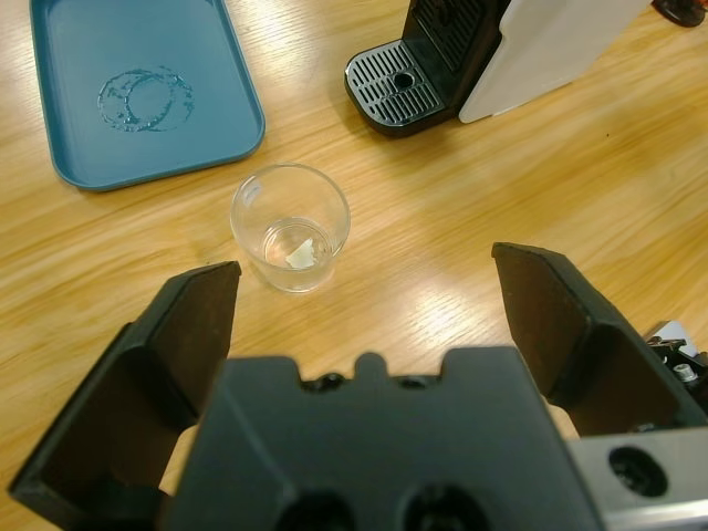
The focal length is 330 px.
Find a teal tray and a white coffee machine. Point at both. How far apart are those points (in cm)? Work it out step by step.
Teal tray: at (144, 90), depth: about 28.7 cm
White coffee machine: at (519, 50), depth: about 25.4 cm
Difference in the image plane: about 31.5 cm
Depth difference = 28.7 - 25.4 = 3.3 cm
Straight-line distance = sqrt(difference in the image plane^2 + depth difference^2) = sqrt(31.5^2 + 3.3^2) = 31.7 cm
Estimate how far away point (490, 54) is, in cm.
25.6
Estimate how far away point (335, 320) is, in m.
0.275
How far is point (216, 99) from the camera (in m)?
0.296
